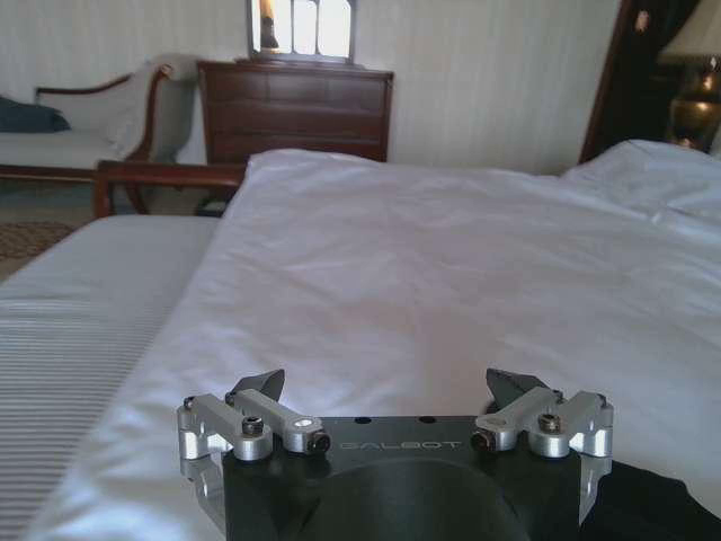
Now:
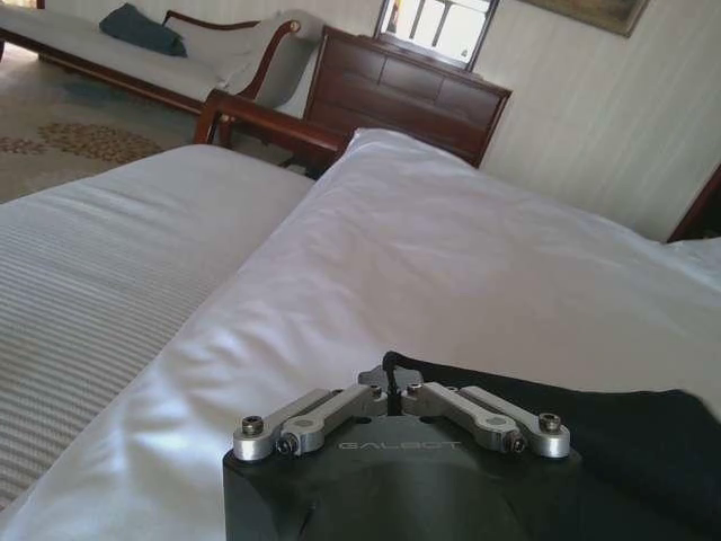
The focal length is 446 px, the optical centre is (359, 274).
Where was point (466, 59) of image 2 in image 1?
[346, 52]
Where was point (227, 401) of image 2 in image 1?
[130, 474]
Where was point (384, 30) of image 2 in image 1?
[259, 48]
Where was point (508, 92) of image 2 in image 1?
[390, 74]
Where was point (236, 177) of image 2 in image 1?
[144, 241]
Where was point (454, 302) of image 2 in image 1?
[346, 307]
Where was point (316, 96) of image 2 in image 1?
[211, 130]
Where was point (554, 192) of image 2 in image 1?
[465, 151]
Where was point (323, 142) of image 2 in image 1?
[225, 179]
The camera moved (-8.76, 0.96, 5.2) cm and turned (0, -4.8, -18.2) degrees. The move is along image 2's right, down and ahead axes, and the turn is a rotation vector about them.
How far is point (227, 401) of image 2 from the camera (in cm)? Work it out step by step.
Same point in image 1: (130, 474)
Lens distortion: small
Without the rotation = (130, 474) rotated by (0, 4.8, 18.2) degrees = (127, 393)
Disparity in x = 127 − 227 = -100 px
Pixels from centre = 127 − 359 = -232 px
Depth = (focal length × move right − pixels from centre × move ahead) / disparity = (446 × (-8.76) − (-232) × 5.2) / (-100) = (-3906.96 − (-1206.4)) / (-100) = -2700.56 / (-100) = 27.0 cm
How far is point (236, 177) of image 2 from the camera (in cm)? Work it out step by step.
Same point in image 1: (144, 241)
Lens distortion: small
Without the rotation = (144, 241) rotated by (0, 4.8, 18.2) degrees = (208, 185)
Disparity in x = 208 − 236 = -28 px
Pixels from centre = 208 − 359 = -151 px
Depth = (focal length × move right − pixels from centre × move ahead) / disparity = (446 × (-8.76) − (-151) × 5.2) / (-28) = (-3906.96 − (-785.2)) / (-28) = -3121.76 / (-28) = 111.5 cm
